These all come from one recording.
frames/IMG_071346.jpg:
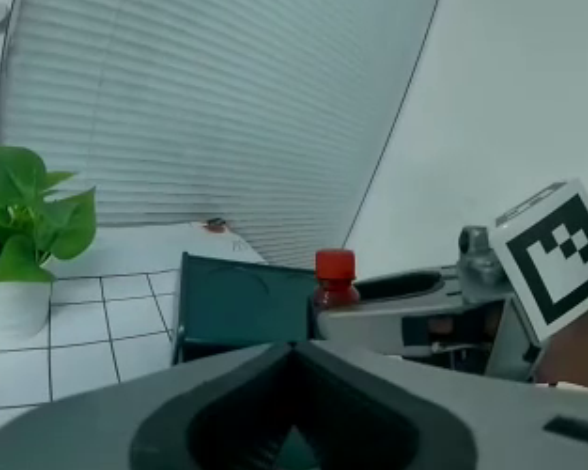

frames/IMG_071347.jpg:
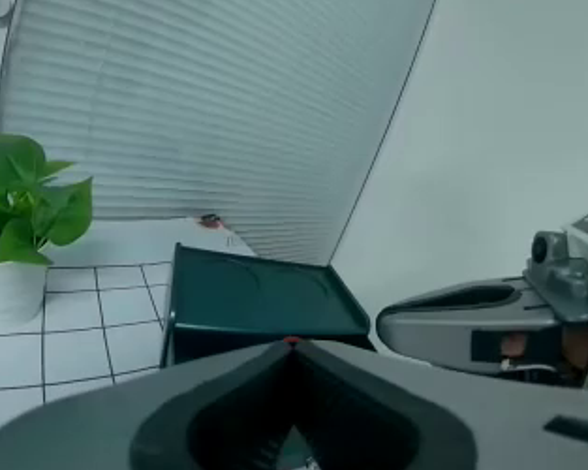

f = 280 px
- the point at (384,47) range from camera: 762 mm
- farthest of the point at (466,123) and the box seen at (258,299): the point at (466,123)
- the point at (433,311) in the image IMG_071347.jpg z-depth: 161 mm
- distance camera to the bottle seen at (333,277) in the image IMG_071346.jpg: 211 mm
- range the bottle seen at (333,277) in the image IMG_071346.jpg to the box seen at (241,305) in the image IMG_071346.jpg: 156 mm
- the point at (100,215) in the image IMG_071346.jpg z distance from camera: 483 mm
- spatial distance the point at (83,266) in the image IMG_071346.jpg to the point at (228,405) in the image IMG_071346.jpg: 417 mm
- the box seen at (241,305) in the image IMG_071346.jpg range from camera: 327 mm
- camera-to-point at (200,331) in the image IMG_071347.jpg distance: 271 mm
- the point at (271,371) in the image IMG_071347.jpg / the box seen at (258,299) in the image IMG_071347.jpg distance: 260 mm
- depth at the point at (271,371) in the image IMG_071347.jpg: 92 mm
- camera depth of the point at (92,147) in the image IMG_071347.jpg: 429 mm
